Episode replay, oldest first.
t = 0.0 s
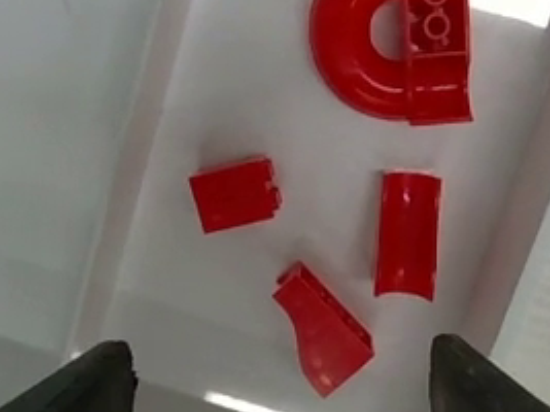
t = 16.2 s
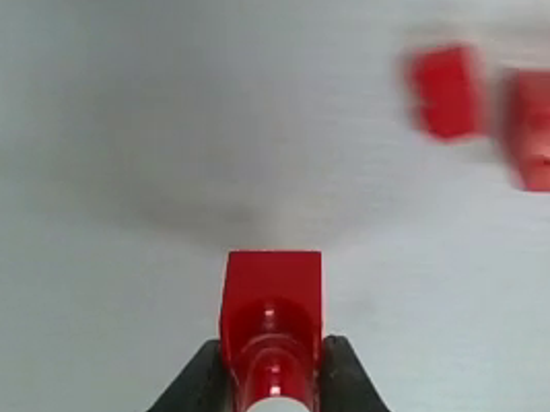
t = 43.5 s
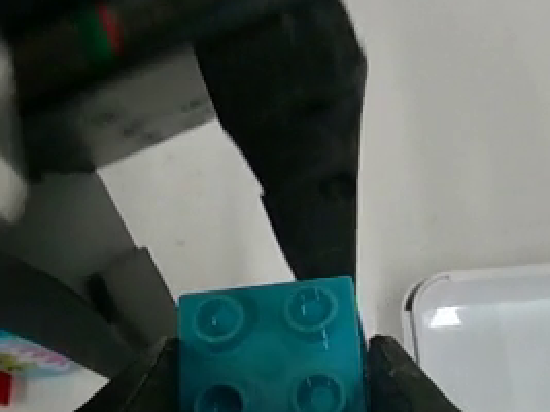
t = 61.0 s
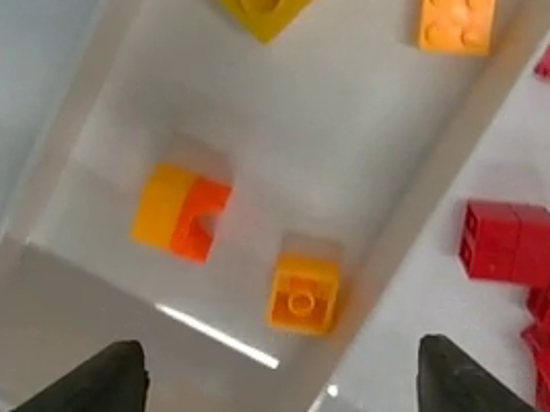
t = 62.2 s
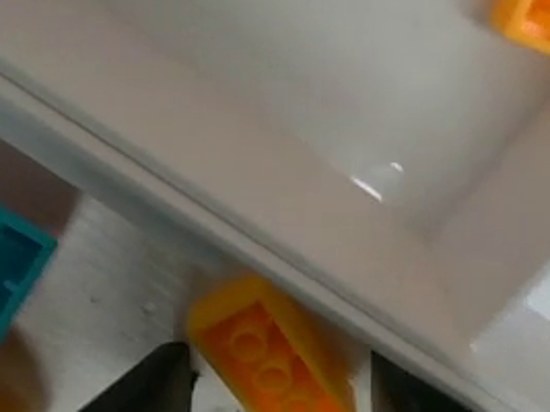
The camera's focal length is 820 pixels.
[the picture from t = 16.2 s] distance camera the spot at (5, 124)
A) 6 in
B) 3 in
A

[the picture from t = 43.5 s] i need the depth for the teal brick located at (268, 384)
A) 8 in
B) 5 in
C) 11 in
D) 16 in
B

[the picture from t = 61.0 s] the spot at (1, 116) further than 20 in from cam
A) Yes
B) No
B

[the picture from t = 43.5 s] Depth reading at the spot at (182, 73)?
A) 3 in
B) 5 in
B

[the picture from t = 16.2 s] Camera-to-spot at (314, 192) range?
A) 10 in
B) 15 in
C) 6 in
C

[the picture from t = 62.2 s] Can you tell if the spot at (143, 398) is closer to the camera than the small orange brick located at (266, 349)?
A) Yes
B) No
A

